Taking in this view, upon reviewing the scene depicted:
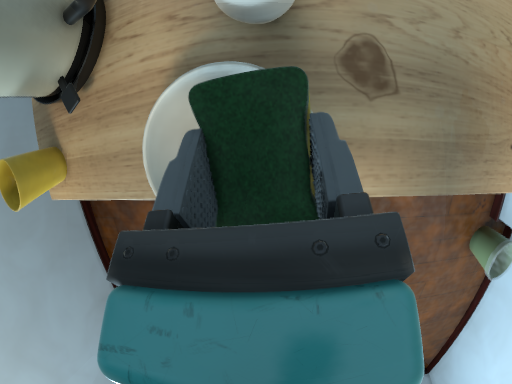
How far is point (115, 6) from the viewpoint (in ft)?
0.654

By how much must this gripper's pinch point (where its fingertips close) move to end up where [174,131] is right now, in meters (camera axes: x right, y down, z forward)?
(-0.080, -0.033, 0.086)

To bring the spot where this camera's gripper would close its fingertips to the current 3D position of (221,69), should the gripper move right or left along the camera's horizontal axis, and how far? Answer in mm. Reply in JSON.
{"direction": "left", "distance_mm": 29}

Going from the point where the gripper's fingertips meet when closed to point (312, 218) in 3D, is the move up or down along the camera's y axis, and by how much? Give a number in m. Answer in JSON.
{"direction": "down", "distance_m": 0.039}

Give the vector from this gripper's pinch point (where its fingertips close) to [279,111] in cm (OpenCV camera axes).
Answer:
(0.9, -1.5, -1.7)

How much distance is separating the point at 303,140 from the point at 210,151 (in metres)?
0.047

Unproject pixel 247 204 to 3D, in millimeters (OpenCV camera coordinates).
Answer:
(-5, 7, 132)

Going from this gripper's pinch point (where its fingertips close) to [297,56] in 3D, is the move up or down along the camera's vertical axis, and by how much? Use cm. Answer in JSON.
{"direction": "up", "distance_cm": 10.8}

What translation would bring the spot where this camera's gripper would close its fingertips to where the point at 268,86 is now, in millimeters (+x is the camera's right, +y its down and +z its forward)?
(3, -27, -20)

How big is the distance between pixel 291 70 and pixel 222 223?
0.296 ft

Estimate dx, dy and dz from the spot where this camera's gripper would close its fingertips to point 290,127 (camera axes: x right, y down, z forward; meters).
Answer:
(0.014, -0.007, -0.016)

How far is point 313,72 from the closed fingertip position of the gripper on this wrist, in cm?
13.5

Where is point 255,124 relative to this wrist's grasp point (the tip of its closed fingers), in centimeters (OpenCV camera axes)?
(-0.3, -0.9, -1.2)

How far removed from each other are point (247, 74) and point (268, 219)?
0.078m

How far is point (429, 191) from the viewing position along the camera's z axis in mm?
238

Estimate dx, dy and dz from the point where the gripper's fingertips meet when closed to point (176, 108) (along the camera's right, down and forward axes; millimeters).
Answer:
(-73, -50, 70)

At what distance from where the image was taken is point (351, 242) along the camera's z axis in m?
0.061

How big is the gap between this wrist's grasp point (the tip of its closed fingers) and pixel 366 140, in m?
0.153

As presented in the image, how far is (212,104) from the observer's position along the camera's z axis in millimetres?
115

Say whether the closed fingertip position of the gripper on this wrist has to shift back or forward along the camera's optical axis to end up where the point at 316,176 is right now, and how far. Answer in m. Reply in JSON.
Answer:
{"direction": "back", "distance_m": 0.023}
